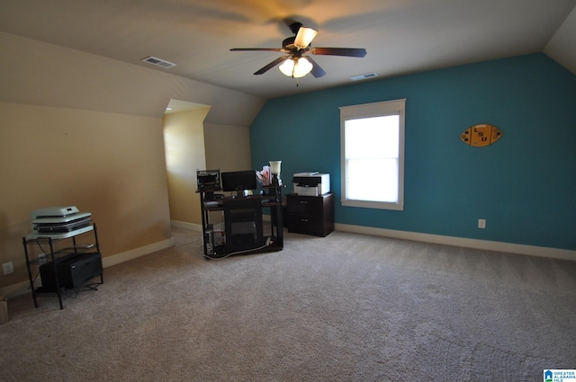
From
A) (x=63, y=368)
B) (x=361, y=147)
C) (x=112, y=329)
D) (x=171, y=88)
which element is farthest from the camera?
(x=361, y=147)

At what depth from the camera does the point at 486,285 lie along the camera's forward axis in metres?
2.74

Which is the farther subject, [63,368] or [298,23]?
[298,23]

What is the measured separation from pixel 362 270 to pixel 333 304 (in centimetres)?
82

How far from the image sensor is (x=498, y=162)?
3541 millimetres

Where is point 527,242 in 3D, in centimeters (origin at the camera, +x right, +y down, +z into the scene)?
(314, 67, 347)

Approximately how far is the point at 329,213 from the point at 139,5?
3.72 m

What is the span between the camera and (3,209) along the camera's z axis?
2766mm

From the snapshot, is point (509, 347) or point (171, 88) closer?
point (509, 347)

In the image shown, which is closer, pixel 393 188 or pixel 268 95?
pixel 393 188

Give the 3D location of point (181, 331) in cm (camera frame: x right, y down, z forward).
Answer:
(-88, 116, 220)

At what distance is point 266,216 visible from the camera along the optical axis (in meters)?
5.87

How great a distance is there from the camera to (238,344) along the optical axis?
2012 mm

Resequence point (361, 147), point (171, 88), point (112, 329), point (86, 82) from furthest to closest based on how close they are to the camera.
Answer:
point (361, 147) → point (171, 88) → point (86, 82) → point (112, 329)

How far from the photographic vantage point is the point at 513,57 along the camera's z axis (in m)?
3.34

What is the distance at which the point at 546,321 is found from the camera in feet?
7.05

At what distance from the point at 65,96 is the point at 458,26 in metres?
4.22

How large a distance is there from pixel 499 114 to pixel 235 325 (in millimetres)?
4062

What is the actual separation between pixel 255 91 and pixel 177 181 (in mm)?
2397

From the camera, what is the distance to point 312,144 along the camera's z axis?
5074 mm

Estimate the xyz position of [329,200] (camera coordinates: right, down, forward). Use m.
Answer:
(0.74, 0.17, 4.66)

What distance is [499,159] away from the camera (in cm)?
354

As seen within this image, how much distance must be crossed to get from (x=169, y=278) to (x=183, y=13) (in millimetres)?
2755
